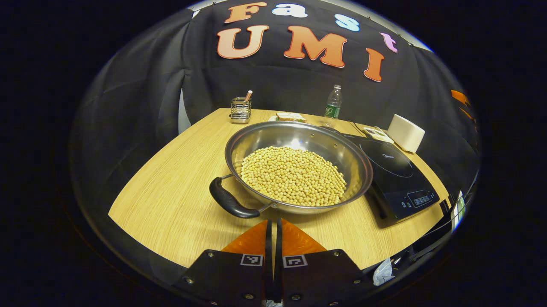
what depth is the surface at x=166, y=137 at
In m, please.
0.631 m
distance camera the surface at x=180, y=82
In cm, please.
56.4 cm
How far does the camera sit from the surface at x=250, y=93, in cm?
42.0 cm
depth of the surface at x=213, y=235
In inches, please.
5.8 in
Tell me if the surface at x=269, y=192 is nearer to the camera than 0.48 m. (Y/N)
Y
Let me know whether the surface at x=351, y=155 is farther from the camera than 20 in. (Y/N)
N
